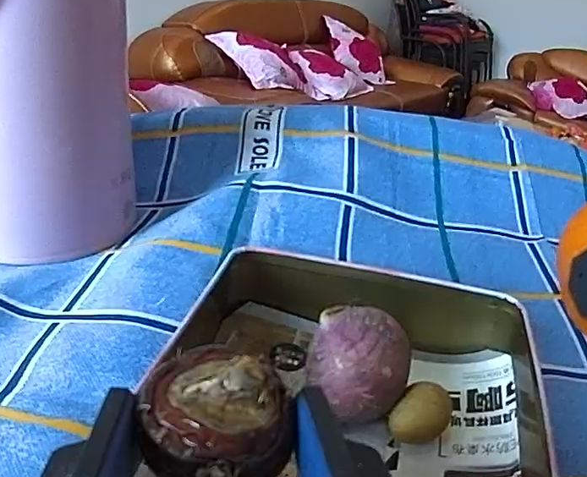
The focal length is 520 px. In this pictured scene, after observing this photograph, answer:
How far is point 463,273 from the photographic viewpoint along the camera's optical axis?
0.347 metres

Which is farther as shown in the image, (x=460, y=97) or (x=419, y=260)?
(x=460, y=97)

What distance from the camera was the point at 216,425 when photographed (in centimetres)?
10.1

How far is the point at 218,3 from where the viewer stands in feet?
8.370

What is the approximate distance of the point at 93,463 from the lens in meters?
0.081

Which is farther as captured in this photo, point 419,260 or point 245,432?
point 419,260

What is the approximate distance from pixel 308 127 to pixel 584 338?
0.280 metres

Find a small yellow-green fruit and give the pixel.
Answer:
(420, 413)

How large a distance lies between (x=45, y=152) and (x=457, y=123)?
1.188 feet

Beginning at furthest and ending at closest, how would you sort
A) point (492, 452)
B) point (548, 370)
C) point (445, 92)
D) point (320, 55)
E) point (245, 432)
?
point (445, 92), point (320, 55), point (548, 370), point (492, 452), point (245, 432)

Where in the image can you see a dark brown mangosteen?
(217, 430)

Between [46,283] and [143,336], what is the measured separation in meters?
0.086

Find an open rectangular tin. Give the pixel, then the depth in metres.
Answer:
(534, 370), 0.192 metres

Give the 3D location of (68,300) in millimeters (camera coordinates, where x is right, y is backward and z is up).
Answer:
(-130, -279, -36)

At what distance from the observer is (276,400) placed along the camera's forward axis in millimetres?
110

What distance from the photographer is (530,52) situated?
364.6 cm

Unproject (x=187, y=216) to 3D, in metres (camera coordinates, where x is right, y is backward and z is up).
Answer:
(-0.074, -0.356, 0.016)

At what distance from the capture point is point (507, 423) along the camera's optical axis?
211mm

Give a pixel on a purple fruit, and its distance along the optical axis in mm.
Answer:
[357,362], 197 mm

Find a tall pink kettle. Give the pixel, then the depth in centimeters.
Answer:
(40, 100), 27.2 centimeters

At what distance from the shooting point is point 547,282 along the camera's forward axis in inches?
13.42

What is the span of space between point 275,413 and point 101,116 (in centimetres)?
26.1
